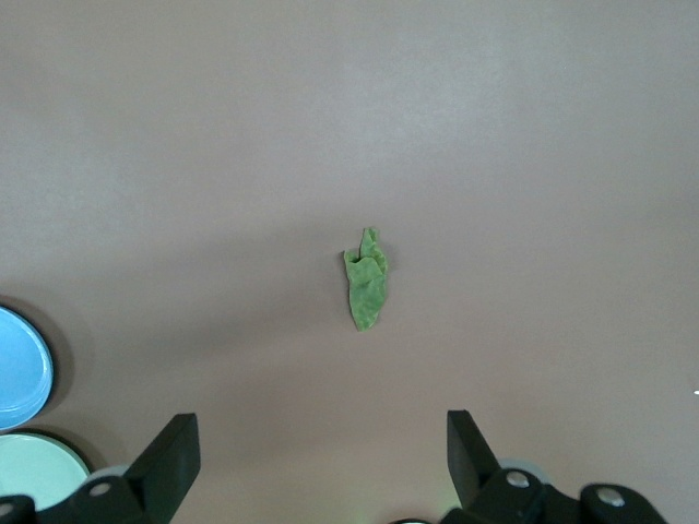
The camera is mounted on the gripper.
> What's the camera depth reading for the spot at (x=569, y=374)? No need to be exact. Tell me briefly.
Roughly 625 millimetres.
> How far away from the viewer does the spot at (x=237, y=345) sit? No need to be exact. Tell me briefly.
612 millimetres.
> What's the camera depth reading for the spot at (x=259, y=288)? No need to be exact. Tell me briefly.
Approximately 593 millimetres.
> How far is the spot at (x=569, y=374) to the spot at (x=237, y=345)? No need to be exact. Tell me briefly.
Around 492 millimetres.
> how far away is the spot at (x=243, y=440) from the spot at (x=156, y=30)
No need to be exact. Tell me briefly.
It's about 581 millimetres.
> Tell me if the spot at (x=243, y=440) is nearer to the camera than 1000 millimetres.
yes
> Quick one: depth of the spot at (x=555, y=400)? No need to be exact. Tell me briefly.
634 millimetres or so.
